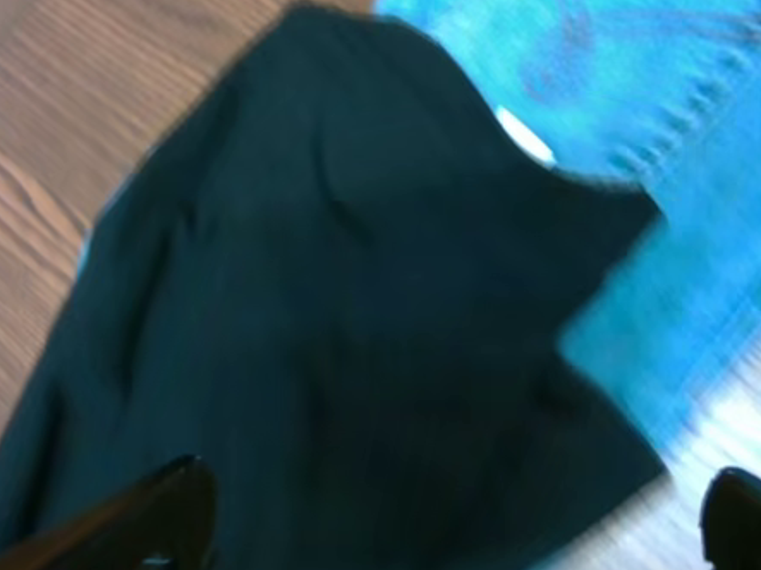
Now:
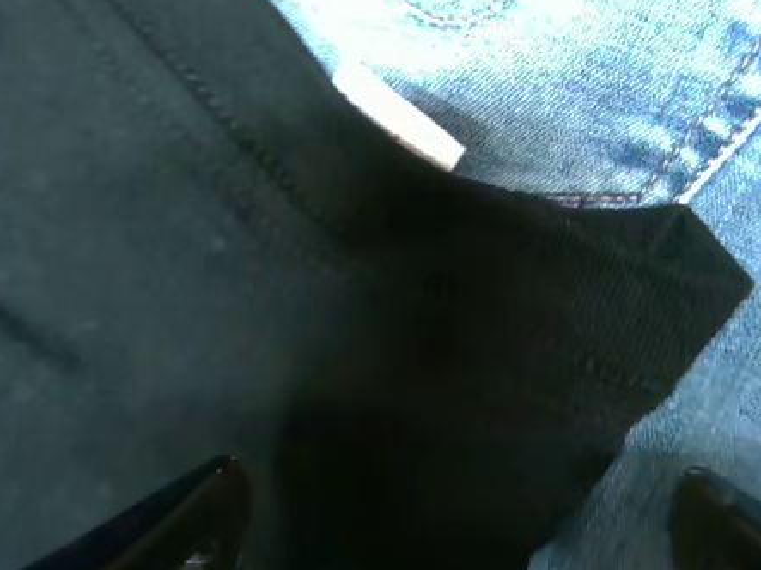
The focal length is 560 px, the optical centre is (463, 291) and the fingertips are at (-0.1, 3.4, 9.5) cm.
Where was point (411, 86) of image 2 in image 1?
[530, 124]
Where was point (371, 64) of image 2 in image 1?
[513, 113]
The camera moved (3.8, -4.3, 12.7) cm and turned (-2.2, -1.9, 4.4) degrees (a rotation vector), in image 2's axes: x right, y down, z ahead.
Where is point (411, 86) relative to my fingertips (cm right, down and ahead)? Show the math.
Same point in image 1: (530, 124)
Lens distortion: small
Corrected for the turn = (530, 124) rotated by (2.2, 1.9, -4.4) degrees = (536, 94)
Disparity in x = 536 - 411 = 125 px
Pixels from centre = 536 - 463 = 73 px
Depth = (focal length * move right - pixels from centre * move ahead) / disparity = (560 * 3.8 - 73 * 12.7) / 125 = (2128 - 927.1) / 125 = 1200.9 / 125 = 9.6 cm
Right of the camera = (x - centre x) * depth / focal length = (411 - 463) * 9.6 / 560 = -0.9 cm
Down from the camera = (y - centre y) * depth / focal length = (86 - 291) * 9.6 / 560 = -3.5 cm
Offset = (right, down, depth) - fingertips = (-0.9, -3.5, 9.6) - (-0.1, 3.4, 9.5) = (-0.8, -6.9, 0.1) cm
Would the fingertips close on that exact spot? no
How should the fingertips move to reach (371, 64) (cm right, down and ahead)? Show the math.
Same point in image 1: (513, 113)
Lens distortion: small
Corrected for the turn = (513, 113) rotated by (2.2, 1.9, -4.4) degrees = (518, 84)
Disparity in x = 518 - 371 = 147 px
Pixels from centre = 518 - 463 = 55 px
Depth = (focal length * move right - pixels from centre * move ahead) / disparity = (560 * 3.8 - 55 * 12.7) / 147 = (2128 - 698.5) / 147 = 1429.5 / 147 = 9.7 cm
Right of the camera = (x - centre x) * depth / focal length = (371 - 463) * 9.7 / 560 = -1.6 cm
Down from the camera = (y - centre y) * depth / focal length = (64 - 291) * 9.7 / 560 = -3.9 cm
Offset = (right, down, depth) - fingertips = (-1.6, -3.9, 9.7) - (-0.1, 3.4, 9.5) = (-1.5, -7.3, 0.2) cm
Would the fingertips close on that exact spot? no
